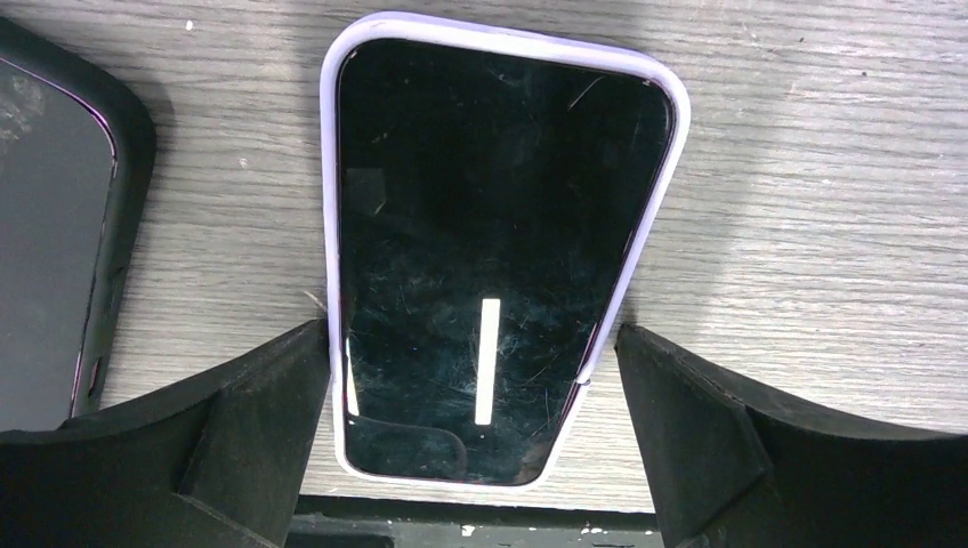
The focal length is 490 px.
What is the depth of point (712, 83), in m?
0.11
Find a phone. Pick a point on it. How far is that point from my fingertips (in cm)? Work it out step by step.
Where the fingertips would meet: pixel (473, 336), depth ≈ 14.9 cm
Phone: pixel (506, 131), depth ≈ 10.6 cm
Forward = object depth − fingertip depth = 10.6 − 14.9 = -4.3 cm
Right of the fingertips ≈ 0.8 cm
Down from the fingertips ≈ -4.9 cm
Straight-line distance = √(forward² + right² + down²) = √((-4.3)² + 0.8² + (-4.9)²) = 6.6 cm
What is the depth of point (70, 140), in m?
0.11
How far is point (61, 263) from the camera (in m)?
0.13
